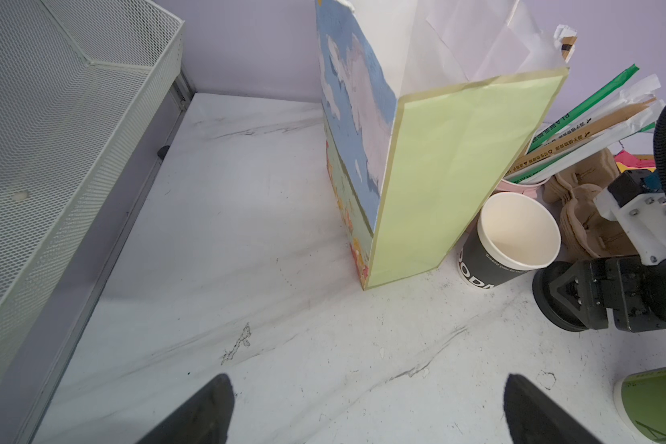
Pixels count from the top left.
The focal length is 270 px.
[request] right shift needed to reach the paper bag at column 452, row 175? Yes or no?
[reply] yes
[request] What's the straight-line gap from fingertip to the black cup at column 482, row 267? I need it in centimetres. Just the number.
[reply] 26.5
[request] Is the paper bag at column 452, row 175 beyond where the jaws end up after a 30 cm advance along their pointing direction? Yes or no?
[reply] no
[request] In the wrist camera image, does the gripper need to move up or down to point straight at the paper bag at column 452, row 175?
[reply] up
